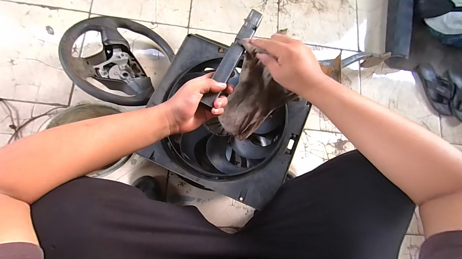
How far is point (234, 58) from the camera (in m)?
0.394
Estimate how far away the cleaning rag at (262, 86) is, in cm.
48.0
